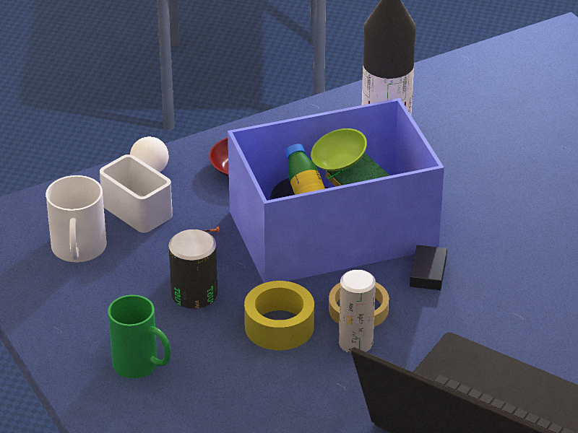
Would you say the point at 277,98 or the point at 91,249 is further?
the point at 277,98

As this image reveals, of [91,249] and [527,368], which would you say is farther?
[91,249]

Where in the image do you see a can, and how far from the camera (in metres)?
[193,268], 2.880 metres

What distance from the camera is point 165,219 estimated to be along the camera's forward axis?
3.107 metres

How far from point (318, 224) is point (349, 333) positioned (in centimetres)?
20.4

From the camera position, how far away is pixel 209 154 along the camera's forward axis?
10.516ft

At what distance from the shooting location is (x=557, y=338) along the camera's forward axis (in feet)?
9.467

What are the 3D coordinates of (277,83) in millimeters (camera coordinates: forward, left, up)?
(4858, 31, 350)

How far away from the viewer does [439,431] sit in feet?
8.610

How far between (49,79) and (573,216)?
6.906ft

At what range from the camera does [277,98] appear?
4805 millimetres

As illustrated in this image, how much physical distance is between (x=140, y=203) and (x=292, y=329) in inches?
14.85

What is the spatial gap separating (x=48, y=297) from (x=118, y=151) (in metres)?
1.692

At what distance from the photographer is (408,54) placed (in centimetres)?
314.8

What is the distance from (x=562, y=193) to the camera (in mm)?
3169

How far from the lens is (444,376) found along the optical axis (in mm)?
2803

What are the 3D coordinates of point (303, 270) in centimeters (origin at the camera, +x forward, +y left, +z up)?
(298.8, -2.3, -8.8)

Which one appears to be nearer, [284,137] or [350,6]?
[284,137]
